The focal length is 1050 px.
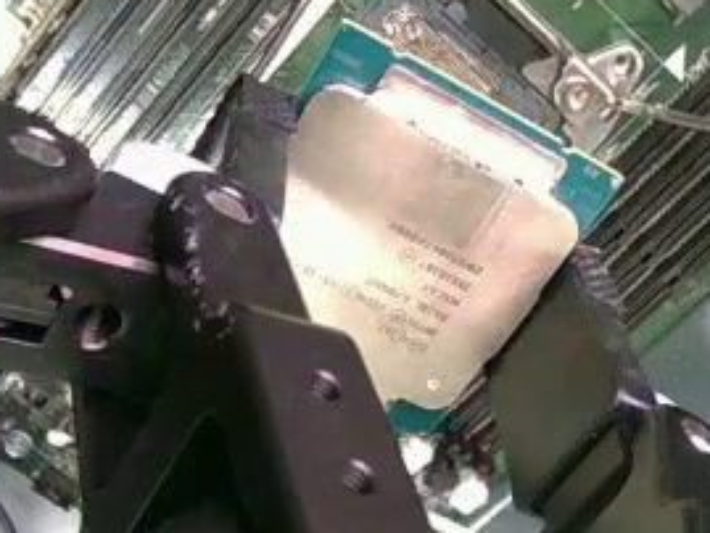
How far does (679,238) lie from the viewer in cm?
26.6

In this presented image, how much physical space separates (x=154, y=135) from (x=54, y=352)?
0.15 meters

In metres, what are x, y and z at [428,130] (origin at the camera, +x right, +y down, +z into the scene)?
(0.010, -0.018, 0.141)

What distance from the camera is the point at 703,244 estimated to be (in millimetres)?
268

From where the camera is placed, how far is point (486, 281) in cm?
15.0

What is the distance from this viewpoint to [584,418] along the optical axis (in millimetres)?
132

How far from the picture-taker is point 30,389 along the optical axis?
27.9cm

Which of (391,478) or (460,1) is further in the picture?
(460,1)

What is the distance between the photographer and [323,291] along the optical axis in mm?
149

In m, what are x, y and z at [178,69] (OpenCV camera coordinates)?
(-0.041, -0.046, 0.243)

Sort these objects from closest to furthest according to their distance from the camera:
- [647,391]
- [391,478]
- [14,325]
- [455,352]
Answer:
[391,478] < [14,325] < [647,391] < [455,352]

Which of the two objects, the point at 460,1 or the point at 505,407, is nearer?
the point at 505,407

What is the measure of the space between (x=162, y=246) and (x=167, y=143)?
147mm

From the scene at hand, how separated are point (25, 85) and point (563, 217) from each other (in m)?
0.15

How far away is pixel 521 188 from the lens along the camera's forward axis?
0.14m

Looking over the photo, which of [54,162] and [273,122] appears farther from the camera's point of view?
[273,122]

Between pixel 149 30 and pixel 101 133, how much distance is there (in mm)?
28

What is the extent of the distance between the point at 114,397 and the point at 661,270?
7.54 inches

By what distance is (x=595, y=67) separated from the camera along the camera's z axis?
24.6 centimetres

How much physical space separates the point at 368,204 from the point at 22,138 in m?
0.05

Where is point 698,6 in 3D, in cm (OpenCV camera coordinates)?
(7.8, -5.9, 24.0)

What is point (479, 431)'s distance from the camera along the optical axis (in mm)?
286

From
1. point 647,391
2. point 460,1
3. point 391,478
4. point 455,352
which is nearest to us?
point 391,478
